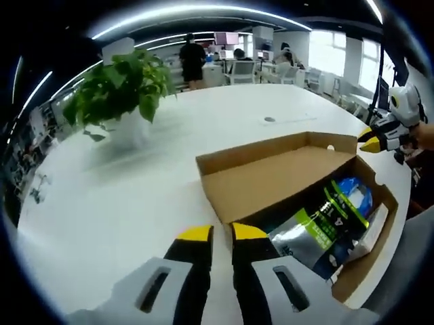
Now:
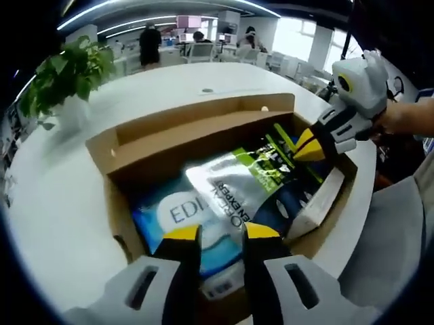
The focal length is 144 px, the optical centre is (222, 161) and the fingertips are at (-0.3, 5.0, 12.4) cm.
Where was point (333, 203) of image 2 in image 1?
[379, 235]
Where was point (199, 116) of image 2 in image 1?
[275, 151]
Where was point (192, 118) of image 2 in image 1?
[268, 154]
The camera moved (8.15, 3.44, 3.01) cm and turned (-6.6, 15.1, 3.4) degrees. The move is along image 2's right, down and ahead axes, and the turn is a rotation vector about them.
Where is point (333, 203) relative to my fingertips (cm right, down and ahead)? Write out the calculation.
Match in image 1: (379, 235)
Lens distortion: too large to triangulate
Depth by eye ≈ 14.1 cm
Right of the camera ≈ 14.7 cm
Down from the camera ≈ 5.6 cm
From the fingertips = (right, down, depth) - fingertips = (14.7, 5.6, 14.1) - (-0.3, 5.0, 12.4) = (15.0, 0.6, 1.7) cm
Between the fingers? no
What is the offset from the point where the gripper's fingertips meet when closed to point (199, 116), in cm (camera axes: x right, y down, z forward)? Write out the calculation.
Match in image 1: (275, 151)
Lens distortion: too large to triangulate
Depth by eye ≈ 29.6 cm
Right of the camera ≈ -4.9 cm
Down from the camera ≈ -9.8 cm
From the fingertips = (right, down, depth) - fingertips = (-4.9, -9.8, 29.6) - (-0.3, 5.0, 12.4) = (-4.6, -14.8, 17.2) cm
Between the fingers? no
